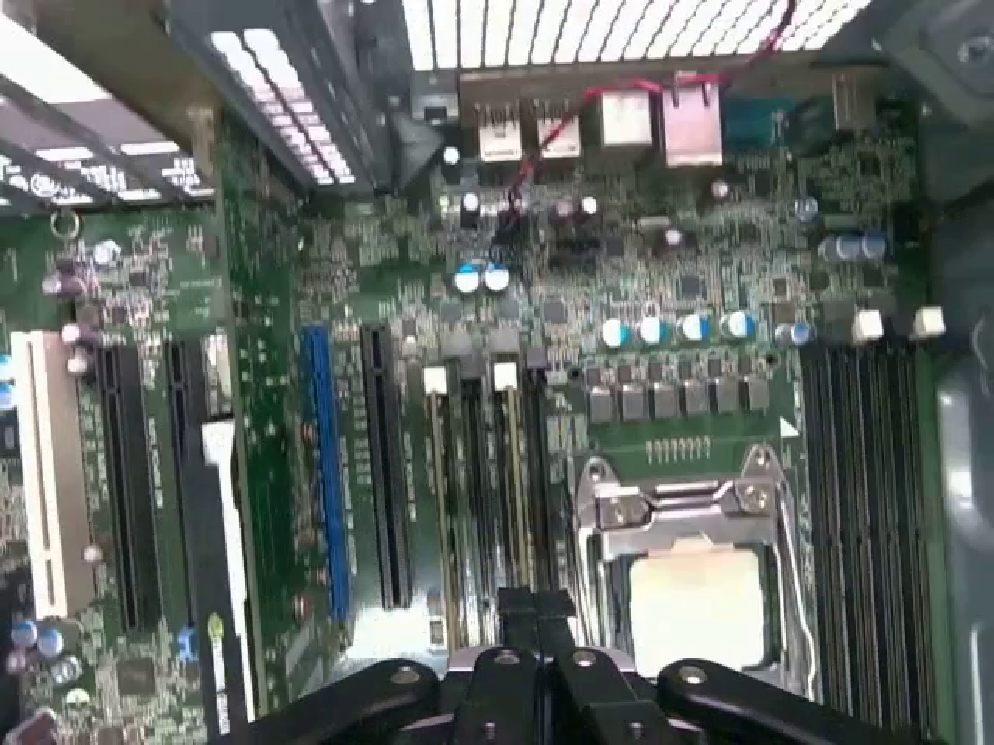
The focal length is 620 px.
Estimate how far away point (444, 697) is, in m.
0.11
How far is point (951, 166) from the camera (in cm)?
19.2
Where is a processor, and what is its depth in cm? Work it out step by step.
Pixel: (695, 598)
Opposite edges: (629, 611), (762, 599)
Size in the image = sqrt((762 - 629)^2 + (611 - 599)^2) = 134 px
Physical size: about 4.4 cm
Depth = focal length * physical size / size in the image = 620 * 4.4 / 134 = 20.4 cm
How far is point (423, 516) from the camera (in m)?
0.20
